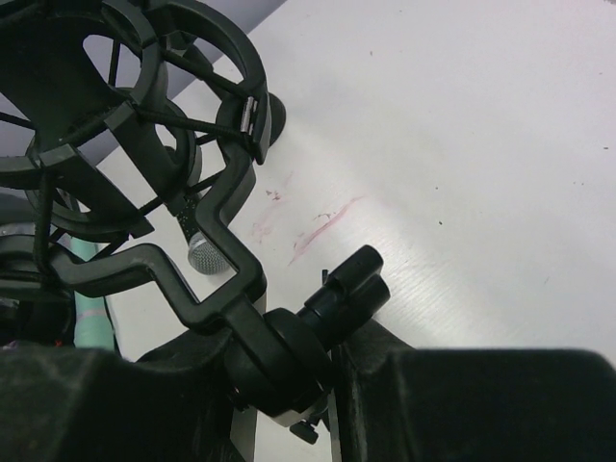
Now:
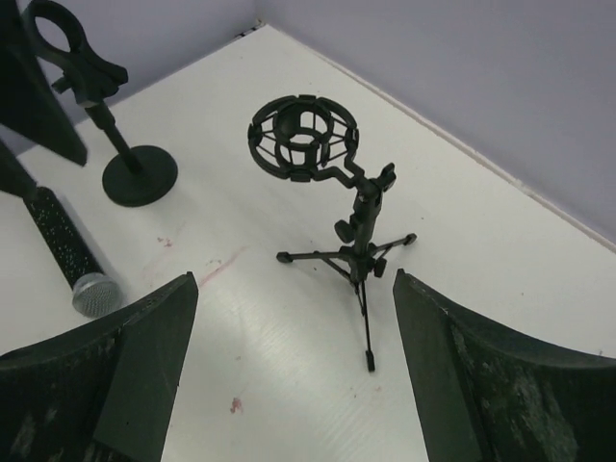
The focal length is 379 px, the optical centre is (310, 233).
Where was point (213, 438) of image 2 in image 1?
hidden
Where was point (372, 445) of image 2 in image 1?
hidden
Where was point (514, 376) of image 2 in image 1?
on the gripper
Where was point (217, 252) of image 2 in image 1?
[325, 205]
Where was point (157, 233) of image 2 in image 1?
[266, 186]
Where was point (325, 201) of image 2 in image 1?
[456, 136]
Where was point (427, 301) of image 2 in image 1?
on the gripper
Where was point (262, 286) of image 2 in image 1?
[374, 243]
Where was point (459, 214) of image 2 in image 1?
out of view
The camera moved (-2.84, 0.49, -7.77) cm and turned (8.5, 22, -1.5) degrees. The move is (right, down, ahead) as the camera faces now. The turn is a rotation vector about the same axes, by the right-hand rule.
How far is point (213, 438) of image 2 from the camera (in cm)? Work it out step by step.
Same point in image 1: hidden, so can't triangulate
Depth ≈ 38.9 cm
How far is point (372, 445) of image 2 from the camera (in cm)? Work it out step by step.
Same point in image 1: hidden, so can't triangulate
Depth ≈ 38.1 cm
